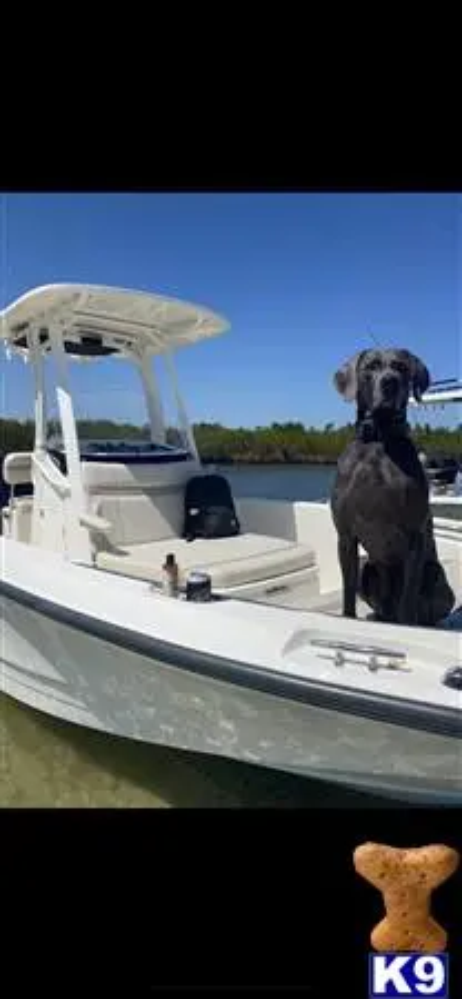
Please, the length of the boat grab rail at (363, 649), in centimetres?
about 29.8 centimetres

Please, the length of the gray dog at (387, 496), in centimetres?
about 95.7 centimetres

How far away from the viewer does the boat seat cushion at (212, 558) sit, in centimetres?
about 361.2 centimetres

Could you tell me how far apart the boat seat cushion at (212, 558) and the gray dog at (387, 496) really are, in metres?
about 1.077 metres

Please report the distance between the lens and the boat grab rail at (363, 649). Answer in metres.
about 2.495 metres

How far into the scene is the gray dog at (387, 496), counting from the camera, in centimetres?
about 277.9 centimetres

